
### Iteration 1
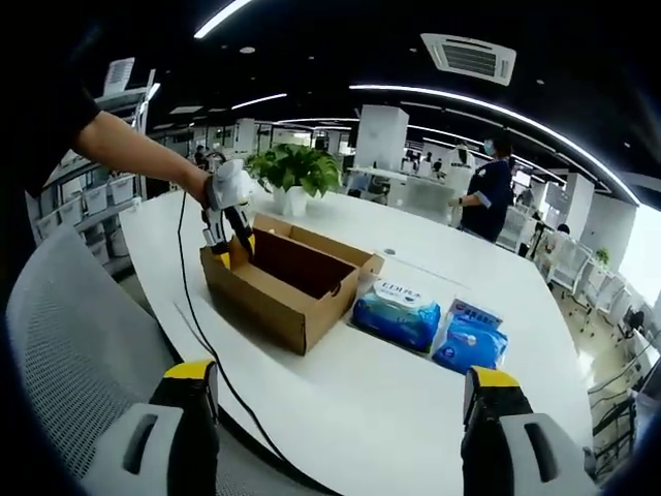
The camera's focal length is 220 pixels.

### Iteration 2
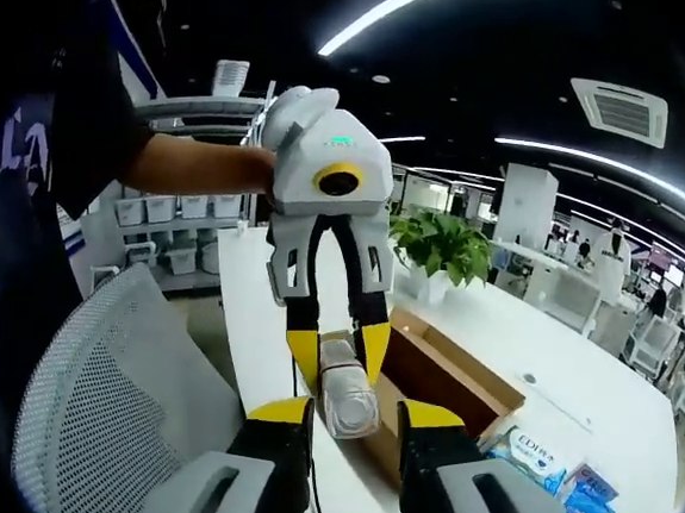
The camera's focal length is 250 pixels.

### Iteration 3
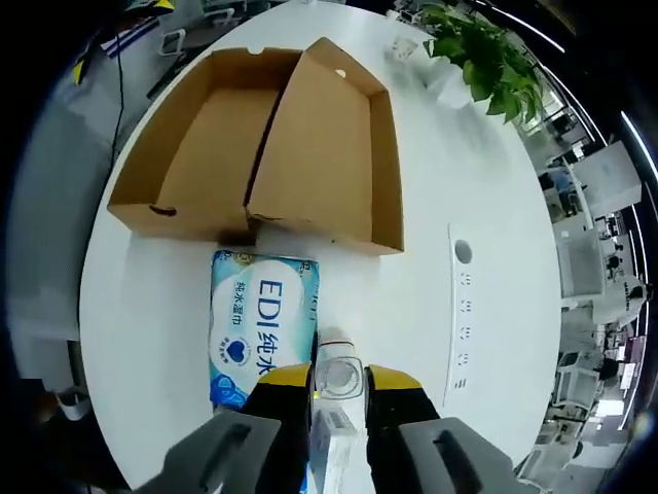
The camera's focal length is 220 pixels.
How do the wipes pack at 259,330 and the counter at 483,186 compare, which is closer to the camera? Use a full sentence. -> Between the wipes pack at 259,330 and the counter at 483,186, the one that comes first in depth is the wipes pack.
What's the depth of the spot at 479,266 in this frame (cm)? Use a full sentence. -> The range from the camera to the spot at 479,266 is 32.0cm.
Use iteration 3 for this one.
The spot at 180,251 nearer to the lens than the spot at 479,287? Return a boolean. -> True
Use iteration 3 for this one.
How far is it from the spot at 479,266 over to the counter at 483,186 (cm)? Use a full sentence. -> In the real scene, the spot at 479,266 and the counter at 483,186 are separated by 19.1cm, point to point.
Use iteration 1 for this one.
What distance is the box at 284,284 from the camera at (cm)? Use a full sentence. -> The box at 284,284 appears at a camera distance of 45.7cm.
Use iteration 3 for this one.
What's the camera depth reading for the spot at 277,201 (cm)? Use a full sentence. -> In camera coordinates, the spot at 277,201 has a depth of 16.2cm.
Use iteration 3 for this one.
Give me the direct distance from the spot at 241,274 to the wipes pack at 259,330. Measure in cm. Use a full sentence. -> Measured in 3D, the distance from the spot at 241,274 to the wipes pack at 259,330 is 4.6cm.
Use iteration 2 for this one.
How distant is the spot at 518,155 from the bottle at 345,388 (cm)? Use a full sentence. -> distance from the bottle at 345,388 to the spot at 518,155 is roughly 582.0cm
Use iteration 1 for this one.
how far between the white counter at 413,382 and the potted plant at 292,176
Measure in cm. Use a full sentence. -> Taking depth into account, the white counter at 413,382 and the potted plant at 292,176 are 70.1cm apart.
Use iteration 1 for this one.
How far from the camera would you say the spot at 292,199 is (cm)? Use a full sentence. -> The spot at 292,199 sits 82.5cm from the camera.
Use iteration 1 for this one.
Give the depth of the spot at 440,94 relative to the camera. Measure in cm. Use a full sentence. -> Seen from the camera, the spot at 440,94 lies at a depth of 276.6cm.
